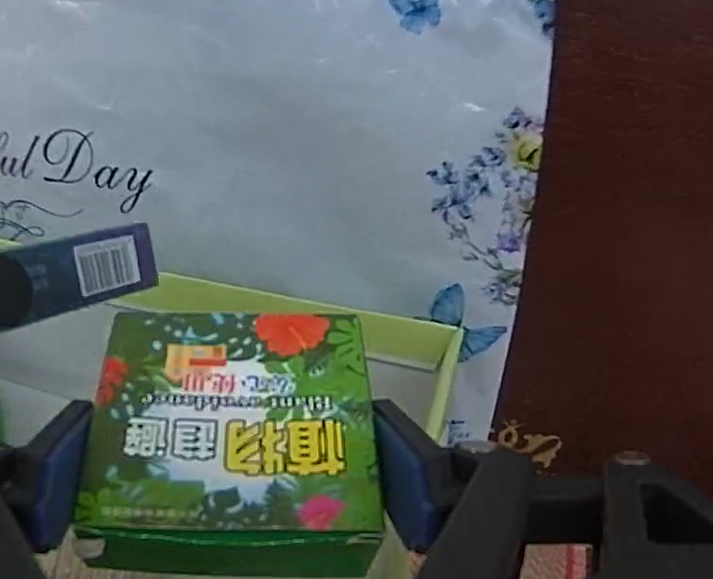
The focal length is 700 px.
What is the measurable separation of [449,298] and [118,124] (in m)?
0.154

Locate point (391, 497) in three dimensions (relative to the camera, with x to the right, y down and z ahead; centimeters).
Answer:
(0.7, 3.6, 11.9)

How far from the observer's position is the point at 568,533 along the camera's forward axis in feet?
0.302

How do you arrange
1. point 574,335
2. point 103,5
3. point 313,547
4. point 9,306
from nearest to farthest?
1. point 313,547
2. point 9,306
3. point 103,5
4. point 574,335

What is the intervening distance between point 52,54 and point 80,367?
0.150 metres

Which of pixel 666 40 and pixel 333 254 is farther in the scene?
pixel 333 254

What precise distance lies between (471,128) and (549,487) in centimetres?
18.0

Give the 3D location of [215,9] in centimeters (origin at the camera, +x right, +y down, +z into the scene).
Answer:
(-5.1, -10.6, 25.0)

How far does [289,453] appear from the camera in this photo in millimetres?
126

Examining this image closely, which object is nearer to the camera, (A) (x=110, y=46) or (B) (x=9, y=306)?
(B) (x=9, y=306)

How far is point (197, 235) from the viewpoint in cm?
29.3

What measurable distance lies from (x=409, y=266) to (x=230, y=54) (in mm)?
108

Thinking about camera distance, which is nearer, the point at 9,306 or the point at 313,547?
the point at 313,547

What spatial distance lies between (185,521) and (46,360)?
24.6cm

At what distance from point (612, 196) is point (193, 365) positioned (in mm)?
182

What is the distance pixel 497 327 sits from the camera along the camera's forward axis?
287mm

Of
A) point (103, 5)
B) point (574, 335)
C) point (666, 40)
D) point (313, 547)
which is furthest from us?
point (574, 335)

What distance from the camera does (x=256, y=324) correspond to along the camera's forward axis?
148 mm

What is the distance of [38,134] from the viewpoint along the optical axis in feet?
0.936

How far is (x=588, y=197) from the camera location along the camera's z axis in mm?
257

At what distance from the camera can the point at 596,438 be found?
30.2cm

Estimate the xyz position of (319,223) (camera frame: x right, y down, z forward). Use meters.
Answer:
(-0.015, -0.026, 0.280)

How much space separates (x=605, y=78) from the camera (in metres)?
0.237
